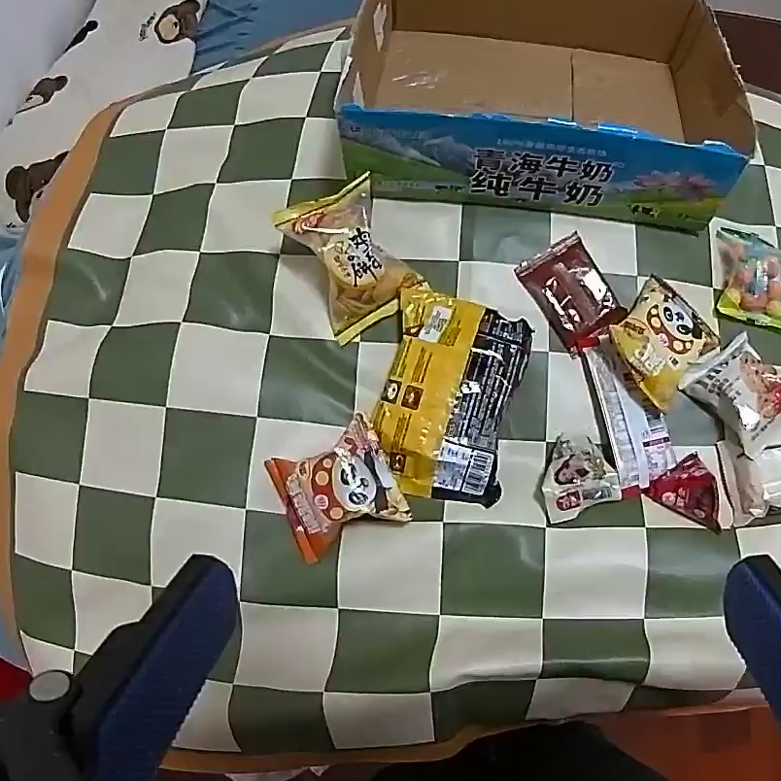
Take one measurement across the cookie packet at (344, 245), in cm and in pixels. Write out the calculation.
Actual size ≈ 11.3 cm
Endpoints: (320, 198), (381, 318)
Size in the image = √((381 − 320)² + (318 − 198)²) = 135 px
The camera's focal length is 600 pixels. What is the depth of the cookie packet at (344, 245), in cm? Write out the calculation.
Distance from the camera = focal length × actual size ÷ size in the image = 600 × 11.3 ÷ 135 = 50.2 cm
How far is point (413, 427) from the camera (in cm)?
46.5
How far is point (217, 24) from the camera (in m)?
1.12
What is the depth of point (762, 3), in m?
1.81
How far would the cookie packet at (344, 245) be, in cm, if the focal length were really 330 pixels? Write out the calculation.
Distance from the camera = focal length × actual size ÷ size in the image = 330 × 11.3 ÷ 135 = 27.6 cm
